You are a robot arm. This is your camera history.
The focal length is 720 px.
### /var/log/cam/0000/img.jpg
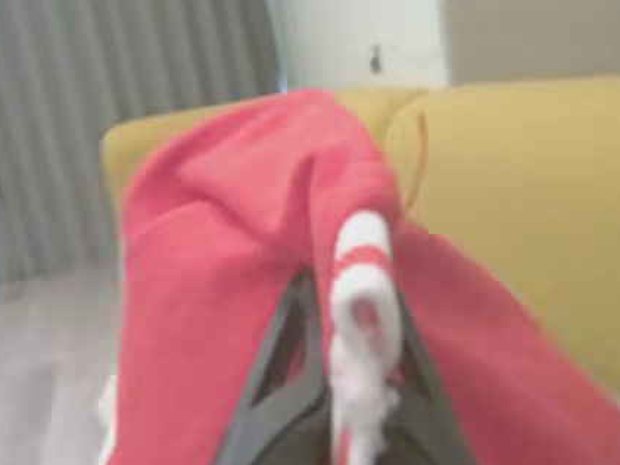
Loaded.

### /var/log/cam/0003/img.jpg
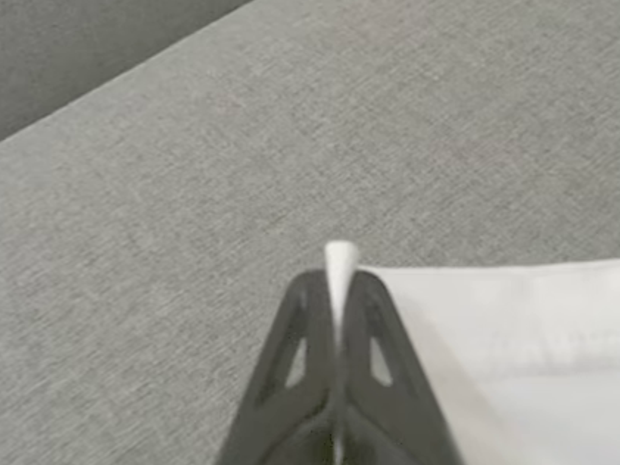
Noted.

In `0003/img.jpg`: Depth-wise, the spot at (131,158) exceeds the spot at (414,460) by fourteen centimetres.
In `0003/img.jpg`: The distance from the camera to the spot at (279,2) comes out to twenty-four centimetres.
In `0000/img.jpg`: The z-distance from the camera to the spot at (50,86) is three hundred forty-eight centimetres.
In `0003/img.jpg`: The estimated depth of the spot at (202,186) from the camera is twenty centimetres.
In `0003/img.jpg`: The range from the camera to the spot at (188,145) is twenty-one centimetres.
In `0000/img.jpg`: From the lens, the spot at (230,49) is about three hundred sixty-six centimetres away.
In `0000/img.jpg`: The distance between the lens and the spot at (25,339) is two hundred sixty centimetres.
